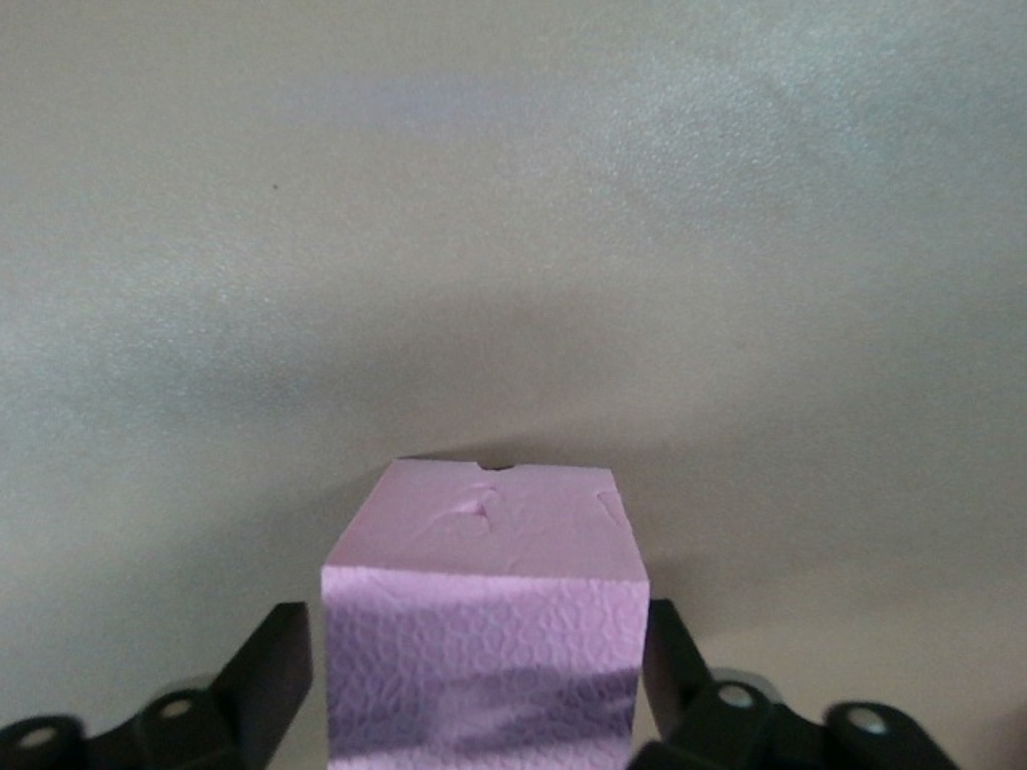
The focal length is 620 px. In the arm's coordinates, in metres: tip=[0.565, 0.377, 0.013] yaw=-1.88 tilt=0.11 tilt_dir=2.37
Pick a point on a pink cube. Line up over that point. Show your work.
Pink cube: pixel (485, 634)
Going straight down, the gripper lands at: (476, 613)
Offset right in the image ≈ 0.007 m
Offset up in the image ≈ 0.024 m (as if seen from straight overhead; perspective puts the point's pixel below the landing spot)
Image right, in the arm's axes = (cos(yaw), sin(yaw)) = (cos(-1.88), sin(-1.88)) = (-0.304, -0.953)
Image up, in the arm's axes = (-sin(yaw), cos(yaw)) = (0.953, -0.304)
Move = offset right · image right + offset up · image up = 0.007 · (-0.304, -0.953) + 0.024 · (0.953, -0.304) = (0.021, -0.014) m
New position = tip + move = (0.565, 0.377) + (0.021, -0.014) = (0.586, 0.363) m
Length of the move = √(0.021² + (-0.014)²) = 0.025 m
Lined up already (within 0.02 m)? 0.025 ≥ 0.02, so no
